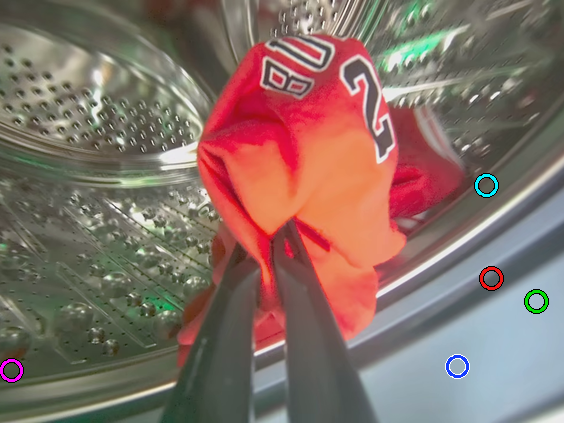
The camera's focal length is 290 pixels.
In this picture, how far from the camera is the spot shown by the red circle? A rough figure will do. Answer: approx. 7 inches
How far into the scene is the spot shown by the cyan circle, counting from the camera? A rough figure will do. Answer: approx. 8 inches
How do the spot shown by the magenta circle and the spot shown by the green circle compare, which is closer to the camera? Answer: the spot shown by the magenta circle
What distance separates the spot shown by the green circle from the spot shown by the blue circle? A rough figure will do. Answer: approx. 2 inches
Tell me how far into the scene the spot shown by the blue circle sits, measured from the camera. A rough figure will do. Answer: approx. 7 inches
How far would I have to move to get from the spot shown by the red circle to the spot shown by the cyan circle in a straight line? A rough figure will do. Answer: approx. 3 inches
